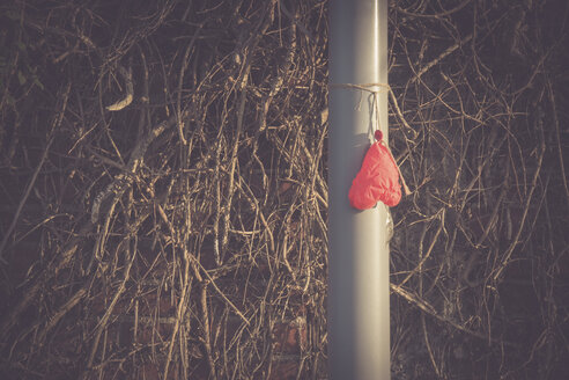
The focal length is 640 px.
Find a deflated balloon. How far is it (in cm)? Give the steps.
Location: (376, 180)
Edges: (368, 207), (379, 134)
Apparent size = √((379 - 368)² + (207 - 134)²) = 74 px
Actual size ≈ 12.5 cm
Distance = focal length × actual size / apparent size = 640 × 12.5 / 74 = 108.1 cm
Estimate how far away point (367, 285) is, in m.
1.11
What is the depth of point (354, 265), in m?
1.11
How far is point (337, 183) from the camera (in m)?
1.13
